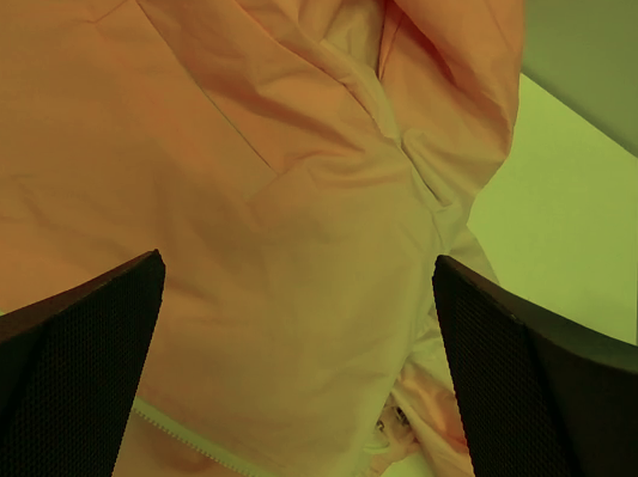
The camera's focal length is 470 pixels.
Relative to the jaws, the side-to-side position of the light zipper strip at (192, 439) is 73 millimetres left.
